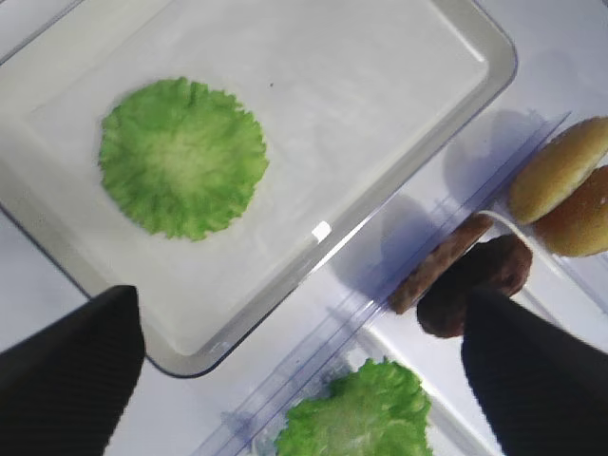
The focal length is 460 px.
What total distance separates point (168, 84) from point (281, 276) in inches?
6.50

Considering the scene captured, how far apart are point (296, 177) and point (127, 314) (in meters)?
0.254

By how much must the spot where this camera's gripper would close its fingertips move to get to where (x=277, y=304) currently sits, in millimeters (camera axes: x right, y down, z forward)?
(-21, 44, 228)

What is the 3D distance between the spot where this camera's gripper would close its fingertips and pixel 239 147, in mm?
231

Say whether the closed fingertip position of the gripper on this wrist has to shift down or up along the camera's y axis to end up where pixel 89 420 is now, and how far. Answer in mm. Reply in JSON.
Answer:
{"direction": "down", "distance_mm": 17}

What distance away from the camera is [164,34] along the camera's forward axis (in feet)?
1.162

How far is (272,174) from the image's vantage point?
35.5 cm

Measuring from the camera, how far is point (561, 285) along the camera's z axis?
37.7 cm

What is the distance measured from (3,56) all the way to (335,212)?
0.263 m

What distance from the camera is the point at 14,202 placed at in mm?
329

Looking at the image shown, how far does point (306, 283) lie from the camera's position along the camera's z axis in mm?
355

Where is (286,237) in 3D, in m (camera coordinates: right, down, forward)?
(-0.015, 0.019, 0.353)

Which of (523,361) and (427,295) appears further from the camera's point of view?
(427,295)

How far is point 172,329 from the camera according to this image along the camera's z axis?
34.0 cm

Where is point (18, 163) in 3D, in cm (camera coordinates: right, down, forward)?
(-20.8, -3.6, 33.8)

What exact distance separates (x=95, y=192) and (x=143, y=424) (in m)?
0.170

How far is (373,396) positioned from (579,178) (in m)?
0.186

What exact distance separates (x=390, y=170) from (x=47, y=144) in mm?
257

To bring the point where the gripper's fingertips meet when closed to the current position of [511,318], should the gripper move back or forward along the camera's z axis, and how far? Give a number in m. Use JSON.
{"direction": "back", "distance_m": 0.024}

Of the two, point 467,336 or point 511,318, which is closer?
point 511,318

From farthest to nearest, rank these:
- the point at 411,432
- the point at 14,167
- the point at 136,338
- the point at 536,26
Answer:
1. the point at 536,26
2. the point at 14,167
3. the point at 411,432
4. the point at 136,338

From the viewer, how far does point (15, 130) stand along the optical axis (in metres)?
0.339

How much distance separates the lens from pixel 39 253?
33.6 cm

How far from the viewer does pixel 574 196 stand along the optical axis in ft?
1.020

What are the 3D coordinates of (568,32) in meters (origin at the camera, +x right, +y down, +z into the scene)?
(0.220, -0.152, 0.393)

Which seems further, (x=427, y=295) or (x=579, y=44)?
(x=579, y=44)

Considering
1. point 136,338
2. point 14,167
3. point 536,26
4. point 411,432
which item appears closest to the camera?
point 136,338
